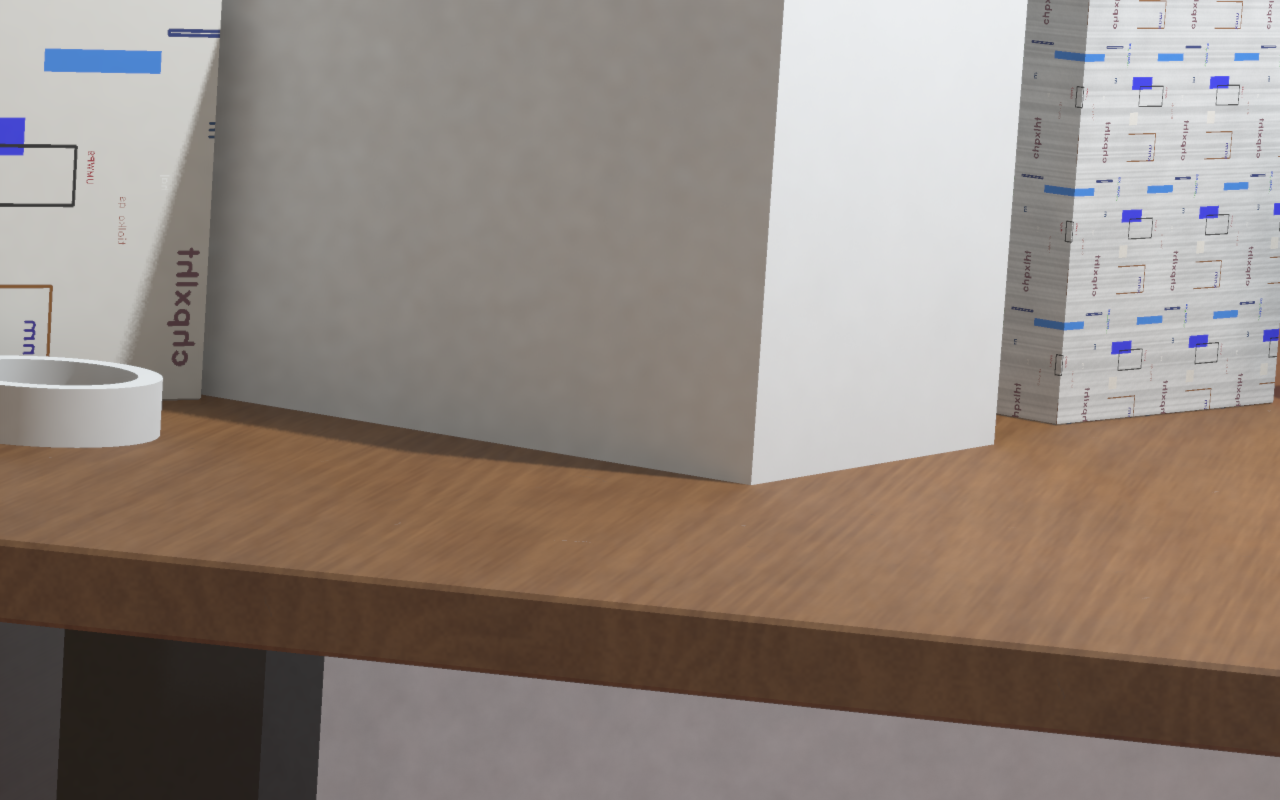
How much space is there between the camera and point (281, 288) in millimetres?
2060

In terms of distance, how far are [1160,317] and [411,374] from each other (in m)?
0.395

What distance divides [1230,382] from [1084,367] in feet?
0.392

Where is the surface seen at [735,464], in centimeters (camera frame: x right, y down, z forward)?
(3.9, 2.6, 193.5)

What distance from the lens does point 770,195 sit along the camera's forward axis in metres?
1.916

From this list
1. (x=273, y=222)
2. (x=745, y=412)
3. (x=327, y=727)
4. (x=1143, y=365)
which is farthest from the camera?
(x=327, y=727)

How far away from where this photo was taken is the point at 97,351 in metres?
2.041

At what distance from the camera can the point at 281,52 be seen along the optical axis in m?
2.051

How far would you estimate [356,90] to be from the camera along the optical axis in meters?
2.029

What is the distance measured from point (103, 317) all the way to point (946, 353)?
14.38 inches

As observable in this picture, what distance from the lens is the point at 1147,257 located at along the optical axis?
2.205 m

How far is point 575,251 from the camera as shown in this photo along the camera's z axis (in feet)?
6.469

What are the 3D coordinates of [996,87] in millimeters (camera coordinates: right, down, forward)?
(155, -136, 2058)

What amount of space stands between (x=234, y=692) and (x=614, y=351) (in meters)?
2.128

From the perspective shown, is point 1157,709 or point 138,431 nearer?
point 1157,709

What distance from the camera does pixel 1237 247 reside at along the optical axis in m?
2.259

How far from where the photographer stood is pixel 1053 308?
85.34 inches

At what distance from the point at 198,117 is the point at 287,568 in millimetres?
429

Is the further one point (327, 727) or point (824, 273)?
point (327, 727)

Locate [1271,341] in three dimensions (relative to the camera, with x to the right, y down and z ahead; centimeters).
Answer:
(30.6, -2.8, 229.1)

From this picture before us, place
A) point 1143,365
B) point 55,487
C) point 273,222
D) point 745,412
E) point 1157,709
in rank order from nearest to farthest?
1. point 1157,709
2. point 55,487
3. point 745,412
4. point 273,222
5. point 1143,365

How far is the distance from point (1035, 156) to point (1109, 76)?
5.0 cm
